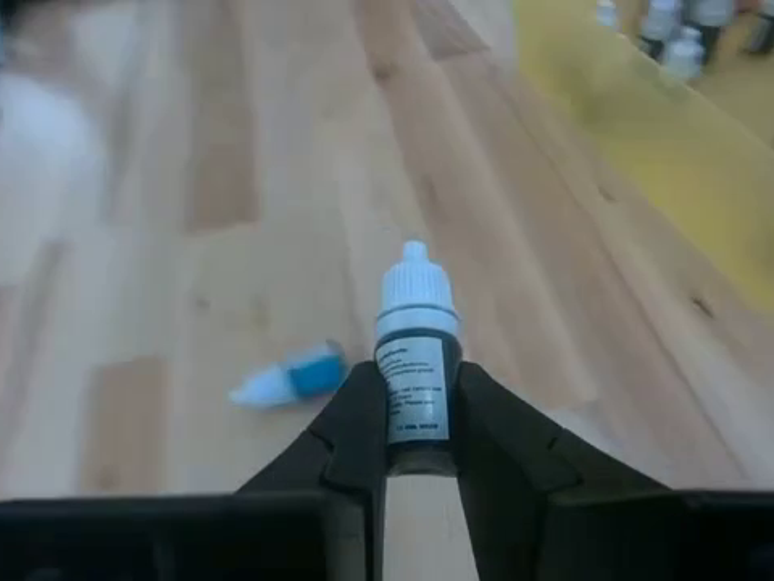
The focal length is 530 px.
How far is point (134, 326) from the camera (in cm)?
26.6
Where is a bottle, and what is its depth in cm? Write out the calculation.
Pixel: (416, 323)
Edges: (374, 356), (460, 359)
Apparent span = √((460 − 374)² + (359 − 356)²) = 86 px
Actual span ≈ 1.7 cm
Depth = focal length × actual span ÷ apparent span = 530 × 1.7 ÷ 86 = 10.5 cm
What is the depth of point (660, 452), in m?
0.192
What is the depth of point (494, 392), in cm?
9.0
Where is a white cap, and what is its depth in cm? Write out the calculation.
Pixel: (416, 283)
Edges: (383, 291), (450, 286)
Apparent span = √((450 − 383)² + (291 − 286)²) = 67 px
Actual span ≈ 1.5 cm
Depth = focal length × actual span ÷ apparent span = 530 × 1.5 ÷ 67 = 11.9 cm
